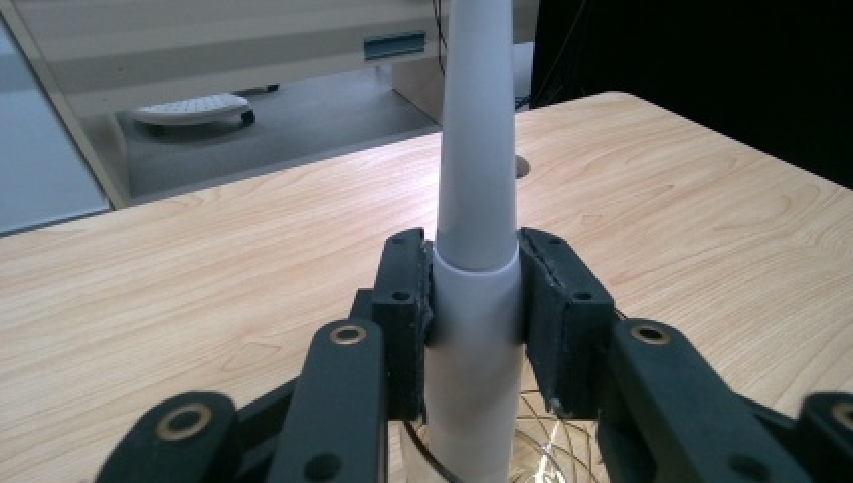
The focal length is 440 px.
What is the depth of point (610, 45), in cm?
125.7
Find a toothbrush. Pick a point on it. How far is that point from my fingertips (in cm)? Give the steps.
Where the fingertips would meet: at (464, 270), depth ≈ 11.4 cm
Toothbrush: at (475, 262), depth ≈ 8.9 cm
Forward = object depth - fingertip depth = 8.9 - 11.4 = -2.5 cm
Right of the fingertips ≈ 0.0 cm
Down from the fingertips ≈ -0.3 cm
Straight-line distance = √(forward² + right² + down²) = √((-2.5)² + 0.0² + (-0.3)²) = 2.5 cm
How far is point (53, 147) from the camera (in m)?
1.032
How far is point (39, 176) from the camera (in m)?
1.049
